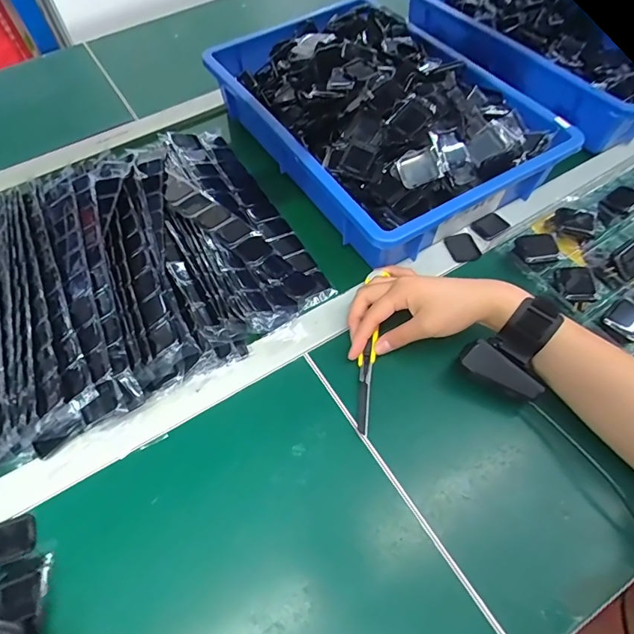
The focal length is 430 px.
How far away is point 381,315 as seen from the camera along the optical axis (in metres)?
0.415

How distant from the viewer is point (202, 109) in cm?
67.8

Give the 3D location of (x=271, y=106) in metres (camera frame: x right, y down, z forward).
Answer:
(-0.065, -0.295, 0.606)

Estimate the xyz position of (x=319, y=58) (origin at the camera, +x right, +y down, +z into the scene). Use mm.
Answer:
(2, -322, 547)

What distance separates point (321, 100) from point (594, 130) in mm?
326

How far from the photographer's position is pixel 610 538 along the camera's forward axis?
1.133ft

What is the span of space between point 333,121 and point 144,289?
286mm

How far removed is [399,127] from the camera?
48.0cm

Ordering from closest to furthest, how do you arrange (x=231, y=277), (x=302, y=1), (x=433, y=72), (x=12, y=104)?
(x=231, y=277) → (x=433, y=72) → (x=12, y=104) → (x=302, y=1)

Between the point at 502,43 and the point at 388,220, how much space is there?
420mm

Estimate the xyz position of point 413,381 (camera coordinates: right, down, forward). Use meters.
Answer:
(0.095, 0.065, 0.427)

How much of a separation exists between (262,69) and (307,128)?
237 mm

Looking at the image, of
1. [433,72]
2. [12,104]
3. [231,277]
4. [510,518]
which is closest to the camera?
[510,518]

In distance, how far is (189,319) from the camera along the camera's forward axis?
43.5 centimetres

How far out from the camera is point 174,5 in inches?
46.77

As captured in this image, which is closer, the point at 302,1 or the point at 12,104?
the point at 12,104

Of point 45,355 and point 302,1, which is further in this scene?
point 302,1

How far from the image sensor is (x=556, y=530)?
13.78 inches

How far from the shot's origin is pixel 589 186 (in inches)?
21.47

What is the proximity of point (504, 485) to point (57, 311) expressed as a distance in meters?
0.449

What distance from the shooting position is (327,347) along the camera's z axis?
1.455ft

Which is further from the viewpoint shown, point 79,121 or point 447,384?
point 79,121

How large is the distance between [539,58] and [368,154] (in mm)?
323
